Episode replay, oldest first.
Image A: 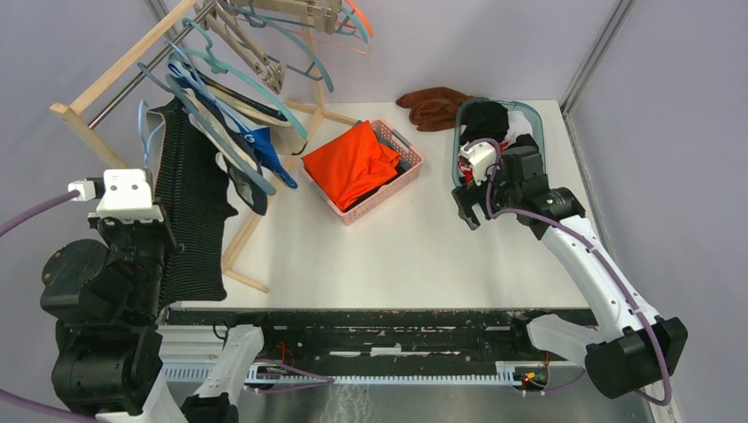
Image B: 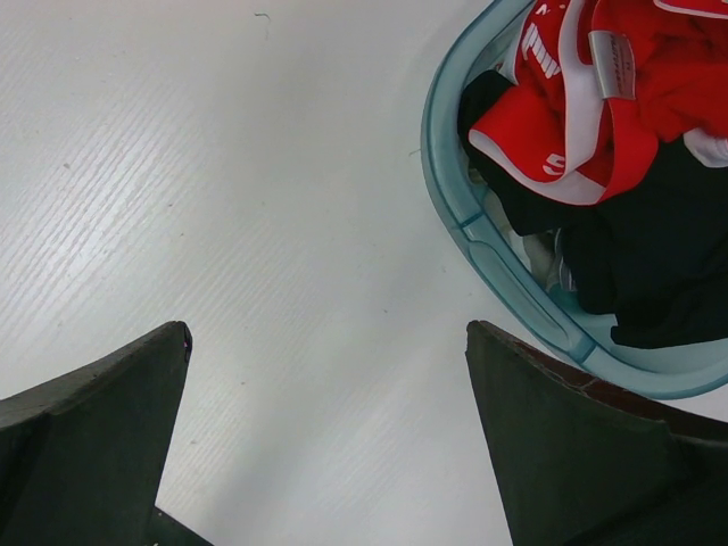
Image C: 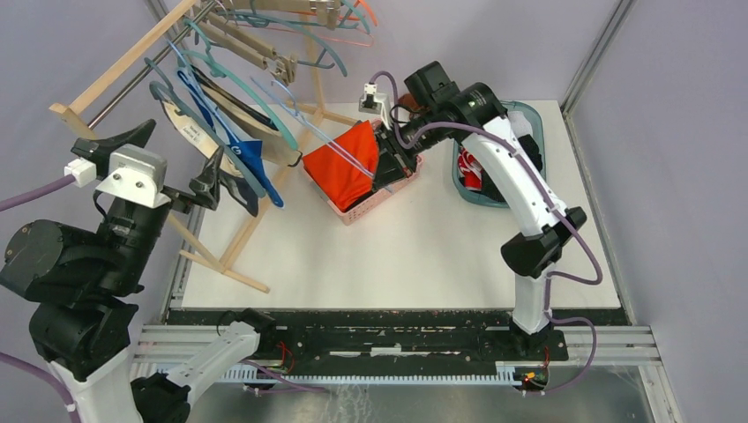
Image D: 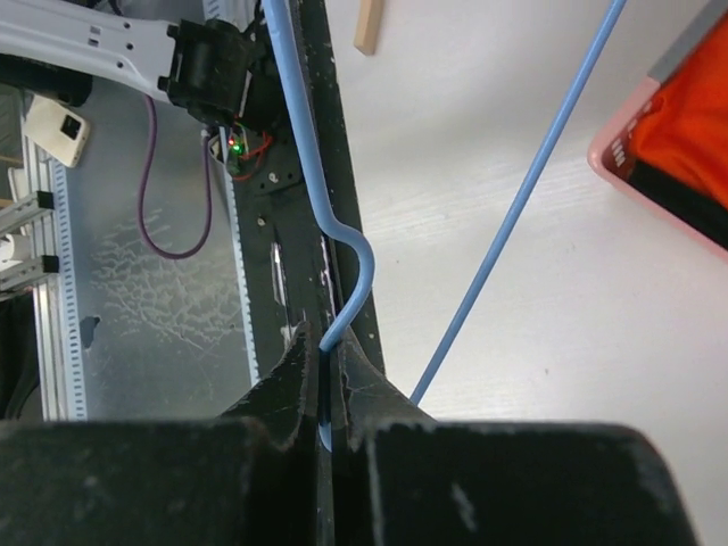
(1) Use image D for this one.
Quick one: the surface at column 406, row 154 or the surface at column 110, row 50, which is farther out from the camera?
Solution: The surface at column 406, row 154.
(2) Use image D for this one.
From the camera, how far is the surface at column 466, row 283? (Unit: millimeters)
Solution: 466 mm.
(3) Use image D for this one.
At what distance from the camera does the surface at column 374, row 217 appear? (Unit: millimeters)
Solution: 507 mm.
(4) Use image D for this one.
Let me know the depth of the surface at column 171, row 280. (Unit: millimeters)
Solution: 638 mm.
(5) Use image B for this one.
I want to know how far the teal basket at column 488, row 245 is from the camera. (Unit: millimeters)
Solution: 264 mm.
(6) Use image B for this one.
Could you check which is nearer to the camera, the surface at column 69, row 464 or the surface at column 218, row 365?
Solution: The surface at column 69, row 464.
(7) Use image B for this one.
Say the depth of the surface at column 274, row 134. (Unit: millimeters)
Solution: 322 mm.
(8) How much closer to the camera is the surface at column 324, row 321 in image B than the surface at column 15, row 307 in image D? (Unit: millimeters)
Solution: 591 mm.
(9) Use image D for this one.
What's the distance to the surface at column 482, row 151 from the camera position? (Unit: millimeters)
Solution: 456 mm.
